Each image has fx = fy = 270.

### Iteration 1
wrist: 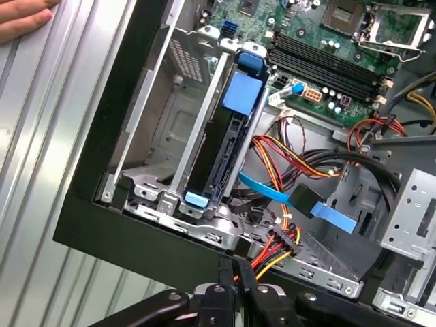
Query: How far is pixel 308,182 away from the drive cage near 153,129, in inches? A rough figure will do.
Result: 8 in
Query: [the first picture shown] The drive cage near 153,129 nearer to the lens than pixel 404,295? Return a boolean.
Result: false
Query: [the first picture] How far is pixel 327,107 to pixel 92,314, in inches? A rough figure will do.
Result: 16 in

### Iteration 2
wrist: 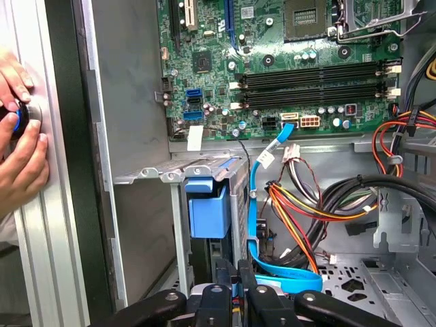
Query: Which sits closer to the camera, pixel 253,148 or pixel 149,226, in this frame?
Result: pixel 149,226
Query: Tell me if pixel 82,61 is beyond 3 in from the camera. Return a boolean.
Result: true
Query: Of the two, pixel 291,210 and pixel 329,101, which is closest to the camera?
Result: pixel 329,101
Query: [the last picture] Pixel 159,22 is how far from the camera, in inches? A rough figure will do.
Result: 12 in
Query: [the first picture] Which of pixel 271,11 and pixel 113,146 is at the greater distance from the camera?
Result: pixel 271,11
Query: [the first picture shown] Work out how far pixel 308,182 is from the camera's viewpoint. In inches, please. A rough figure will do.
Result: 14 in
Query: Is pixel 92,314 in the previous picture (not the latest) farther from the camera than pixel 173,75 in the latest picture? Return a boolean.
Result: true
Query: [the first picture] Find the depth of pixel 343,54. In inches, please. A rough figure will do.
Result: 13 in
